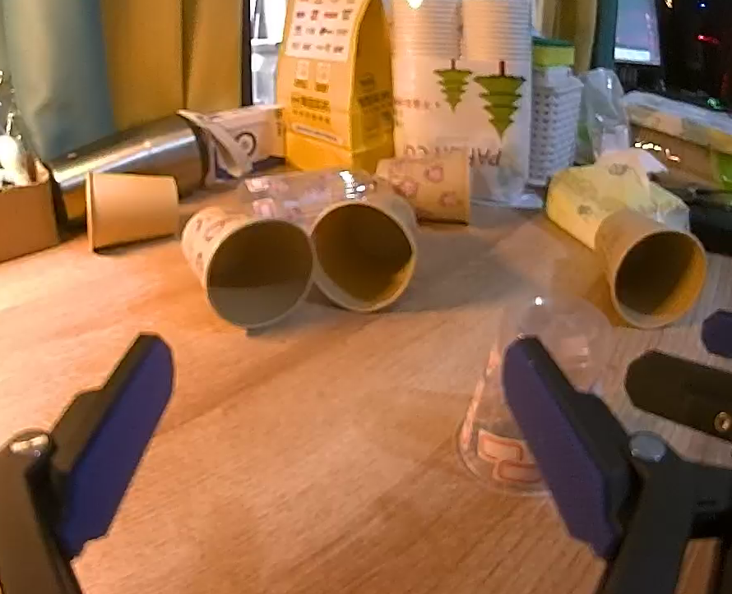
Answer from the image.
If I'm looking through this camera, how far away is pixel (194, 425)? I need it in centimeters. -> About 23.8 centimeters.
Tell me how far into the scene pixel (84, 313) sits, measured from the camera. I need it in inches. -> About 12.3 inches.
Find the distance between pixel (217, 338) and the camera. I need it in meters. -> About 0.302 meters.
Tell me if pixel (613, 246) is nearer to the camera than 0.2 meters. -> No.
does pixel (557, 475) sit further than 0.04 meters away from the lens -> Yes.
